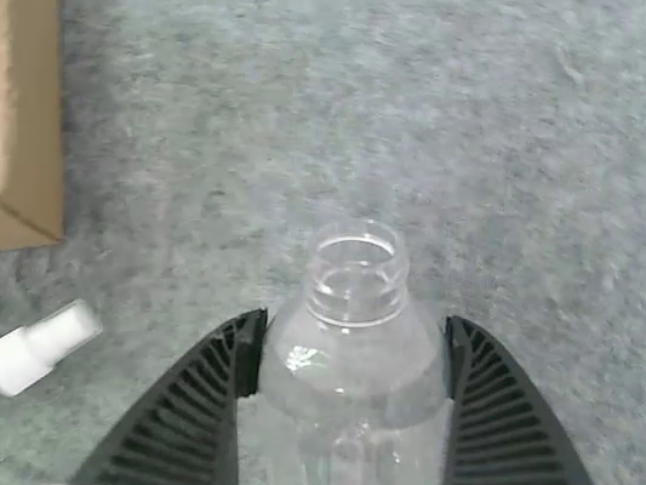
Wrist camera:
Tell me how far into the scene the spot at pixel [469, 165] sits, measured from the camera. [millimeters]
273 mm
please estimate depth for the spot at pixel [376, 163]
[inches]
10.8 in
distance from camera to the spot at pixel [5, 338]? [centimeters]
23.0 cm
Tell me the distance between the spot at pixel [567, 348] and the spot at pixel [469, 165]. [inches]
3.9 in
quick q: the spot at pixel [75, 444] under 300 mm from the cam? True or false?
true
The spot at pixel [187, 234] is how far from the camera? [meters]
0.262 m
